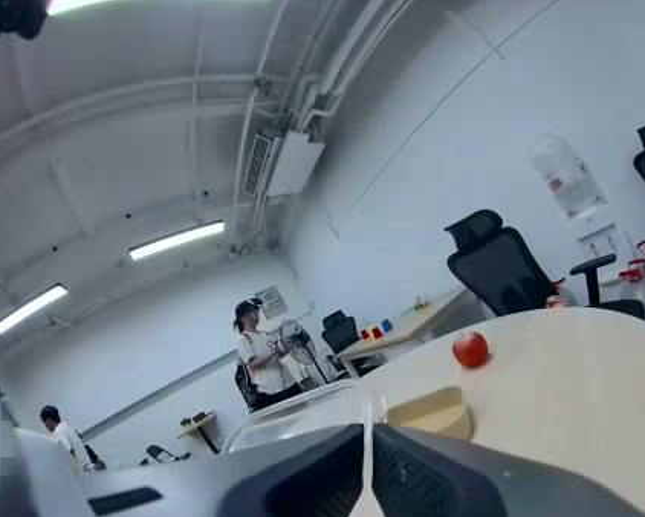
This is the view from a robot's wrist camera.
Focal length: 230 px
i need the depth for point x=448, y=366 0.507 metres.
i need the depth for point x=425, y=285 2.253 metres.
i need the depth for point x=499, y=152 1.408 metres.
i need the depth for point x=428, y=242 2.128 metres.
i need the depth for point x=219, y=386 3.523 metres.
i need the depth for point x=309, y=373 3.969 metres.
